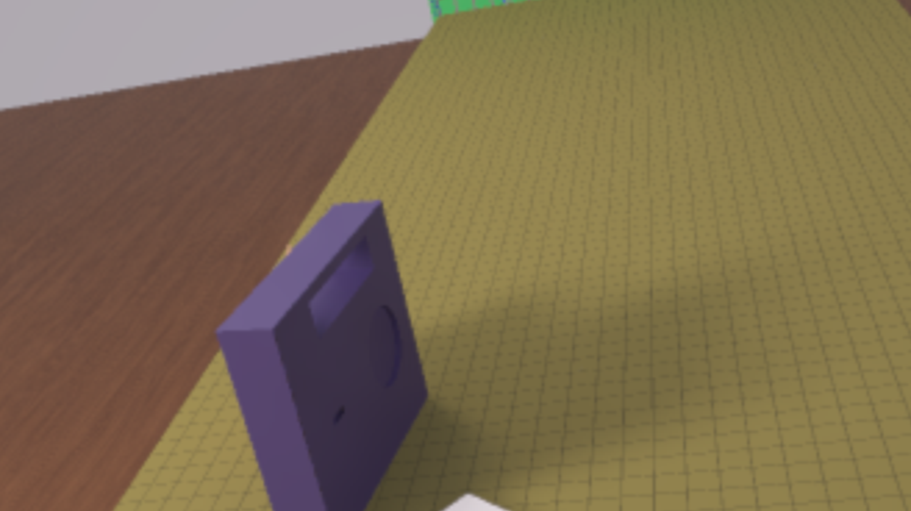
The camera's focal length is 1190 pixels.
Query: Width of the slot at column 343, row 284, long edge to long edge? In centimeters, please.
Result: 2.3 cm
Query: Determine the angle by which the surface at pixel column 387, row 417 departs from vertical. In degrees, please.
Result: 0°
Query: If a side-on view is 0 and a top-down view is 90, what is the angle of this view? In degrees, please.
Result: 23°
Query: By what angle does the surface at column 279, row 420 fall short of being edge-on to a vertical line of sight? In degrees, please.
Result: 0°
